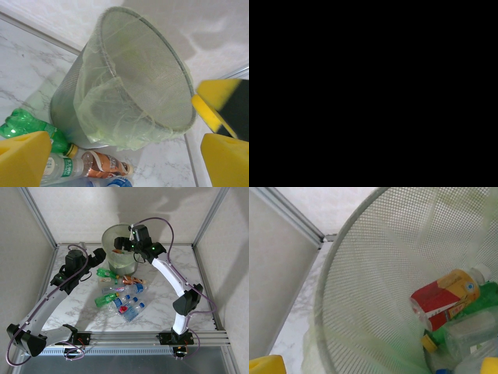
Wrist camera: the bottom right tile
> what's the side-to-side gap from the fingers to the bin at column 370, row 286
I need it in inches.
0.6 in left
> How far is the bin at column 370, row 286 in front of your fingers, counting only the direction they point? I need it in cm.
17.6 cm
